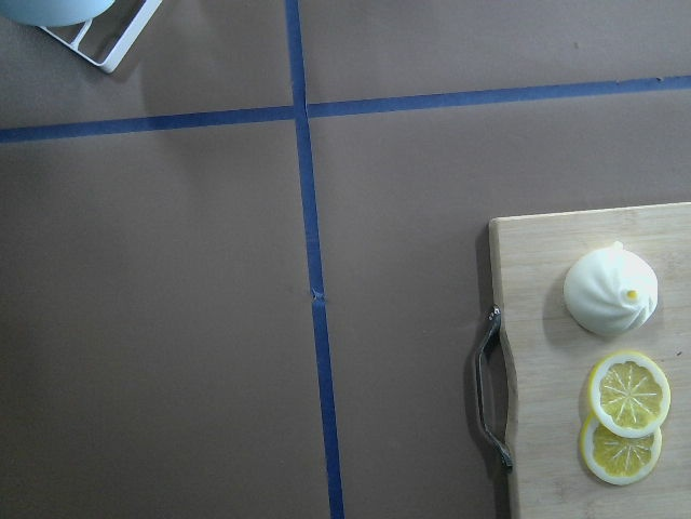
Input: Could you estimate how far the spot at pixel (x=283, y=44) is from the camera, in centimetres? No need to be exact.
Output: Maybe 36 centimetres.
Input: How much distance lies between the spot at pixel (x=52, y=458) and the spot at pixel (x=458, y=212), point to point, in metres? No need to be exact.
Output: It's about 0.34 metres.
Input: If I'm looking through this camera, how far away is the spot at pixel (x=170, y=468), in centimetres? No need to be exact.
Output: 36 centimetres from the camera.
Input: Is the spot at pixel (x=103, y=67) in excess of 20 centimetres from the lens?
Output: yes
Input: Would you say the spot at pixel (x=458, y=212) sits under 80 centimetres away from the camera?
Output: yes
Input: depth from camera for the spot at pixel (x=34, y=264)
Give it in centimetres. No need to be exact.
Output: 35 centimetres or so.
